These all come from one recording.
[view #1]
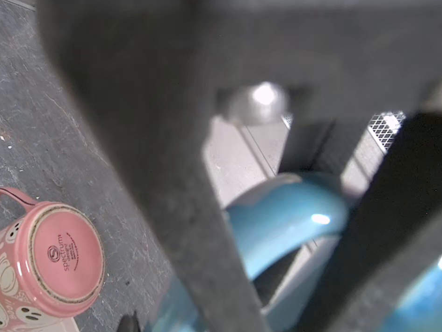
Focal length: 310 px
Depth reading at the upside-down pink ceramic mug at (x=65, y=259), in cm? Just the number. 23.7
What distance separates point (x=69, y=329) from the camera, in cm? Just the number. 32.8
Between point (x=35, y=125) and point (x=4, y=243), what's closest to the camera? point (x=4, y=243)
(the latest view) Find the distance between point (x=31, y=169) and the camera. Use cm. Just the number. 38.4
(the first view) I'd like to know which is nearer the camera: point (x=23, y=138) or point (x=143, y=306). point (x=23, y=138)
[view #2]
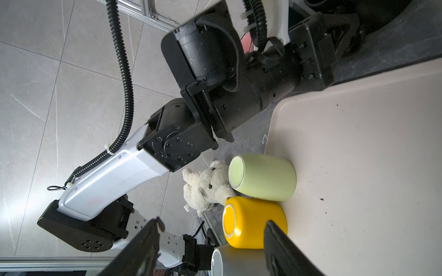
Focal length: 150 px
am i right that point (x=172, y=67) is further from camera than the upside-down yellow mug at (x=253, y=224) no
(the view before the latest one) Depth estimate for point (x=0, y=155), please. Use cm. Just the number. 34.9
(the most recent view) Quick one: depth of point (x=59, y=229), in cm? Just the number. 24.2
